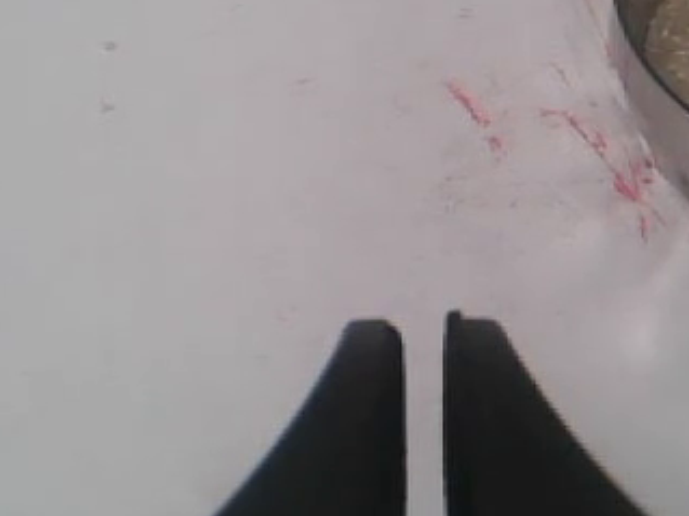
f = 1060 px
* **camera range to the spot at <55, 296>:** 38.7 cm
* **line length the spot at <683, 406> to the spot at <199, 70>:** 23.9 cm
* **lens-to-spot at <683, 406> distance:** 34.1 cm
* **camera distance the spot at <199, 70> minus the spot at <89, 273>:** 5.9 cm
* **lens-to-spot at <253, 115> distance:** 43.3 cm
* **depth to the spot at <314, 132>:** 42.4 cm
* **the spot at <506, 72> distance to camera:** 43.5 cm
